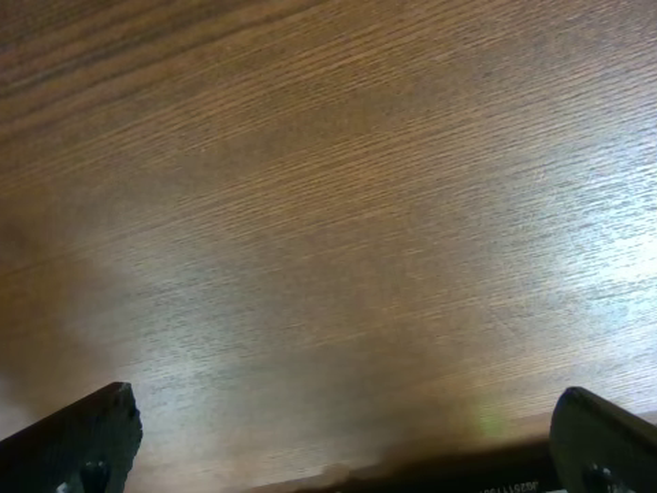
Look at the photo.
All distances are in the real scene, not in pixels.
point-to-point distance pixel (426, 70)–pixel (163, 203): 0.157 m
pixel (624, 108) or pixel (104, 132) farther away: pixel (104, 132)
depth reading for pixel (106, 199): 0.255 m
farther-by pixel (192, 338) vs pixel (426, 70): 0.089 m
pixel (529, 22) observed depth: 0.192 m
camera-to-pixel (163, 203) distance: 0.252 m
